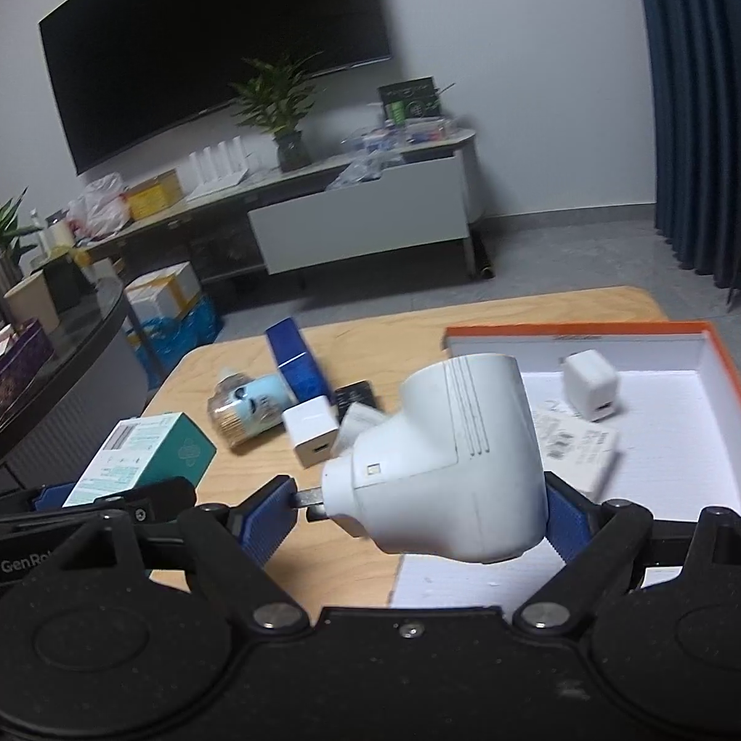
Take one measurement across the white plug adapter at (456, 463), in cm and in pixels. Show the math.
Real size ≈ 5.7 cm
Edges: (322, 491), (538, 447)
Apparent size = √((538 - 322)² + (491 - 447)²) = 220 px
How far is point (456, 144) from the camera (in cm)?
118.3
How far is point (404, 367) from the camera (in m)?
0.44
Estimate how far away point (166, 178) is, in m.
1.43
